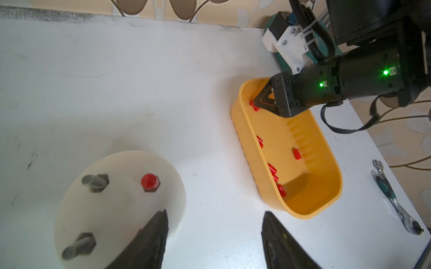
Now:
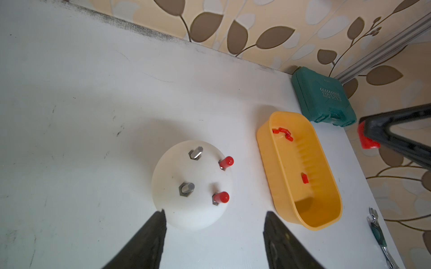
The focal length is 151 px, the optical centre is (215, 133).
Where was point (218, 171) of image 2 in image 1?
[140, 198]
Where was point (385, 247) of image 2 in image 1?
[394, 198]
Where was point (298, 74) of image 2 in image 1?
[270, 26]
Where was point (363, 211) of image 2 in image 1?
[367, 165]
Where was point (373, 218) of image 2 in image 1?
[378, 171]
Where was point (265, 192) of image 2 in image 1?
[247, 180]
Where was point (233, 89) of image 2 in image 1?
[190, 64]
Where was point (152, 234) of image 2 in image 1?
on the gripper
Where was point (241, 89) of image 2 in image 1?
[201, 62]
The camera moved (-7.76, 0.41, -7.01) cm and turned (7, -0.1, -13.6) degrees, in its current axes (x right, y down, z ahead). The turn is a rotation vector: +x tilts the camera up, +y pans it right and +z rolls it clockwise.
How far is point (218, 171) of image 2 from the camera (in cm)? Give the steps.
Same point in image 1: (140, 198)
Lens distortion: small, but non-square pixels can throw off triangulation
Estimated depth ≈ 18.9 cm
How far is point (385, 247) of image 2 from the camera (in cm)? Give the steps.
Same point in image 1: (394, 198)
Lens distortion: small, but non-square pixels can throw off triangulation
Estimated depth ≈ 43.6 cm
